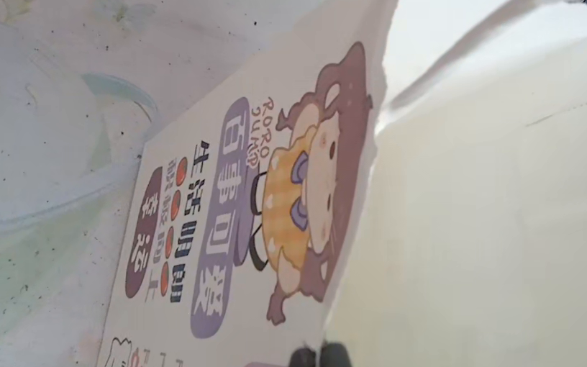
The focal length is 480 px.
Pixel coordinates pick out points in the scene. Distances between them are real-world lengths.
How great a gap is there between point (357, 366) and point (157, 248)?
0.11 m

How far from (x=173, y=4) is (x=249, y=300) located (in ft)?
1.03

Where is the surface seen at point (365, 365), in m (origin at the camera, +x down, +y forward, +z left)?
(0.079, 0.246, -0.035)

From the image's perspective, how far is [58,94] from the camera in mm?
334

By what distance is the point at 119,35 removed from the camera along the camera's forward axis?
14.30 inches

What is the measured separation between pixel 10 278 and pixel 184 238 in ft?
0.50

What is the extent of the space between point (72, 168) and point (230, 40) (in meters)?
0.16

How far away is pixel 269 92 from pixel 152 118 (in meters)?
0.22

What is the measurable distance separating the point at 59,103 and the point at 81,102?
0.01m

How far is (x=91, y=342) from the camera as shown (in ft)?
1.03

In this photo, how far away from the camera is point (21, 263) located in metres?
0.31

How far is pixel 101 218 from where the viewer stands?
332mm

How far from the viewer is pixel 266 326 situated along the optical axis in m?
0.13

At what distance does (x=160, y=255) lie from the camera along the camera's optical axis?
236 mm

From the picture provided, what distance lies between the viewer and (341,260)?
102mm

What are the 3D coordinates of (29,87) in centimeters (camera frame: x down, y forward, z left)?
(-6.1, 32.6, 17.4)

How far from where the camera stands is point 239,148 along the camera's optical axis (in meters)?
0.18

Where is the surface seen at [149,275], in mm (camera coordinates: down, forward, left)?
(39, 243, 67)
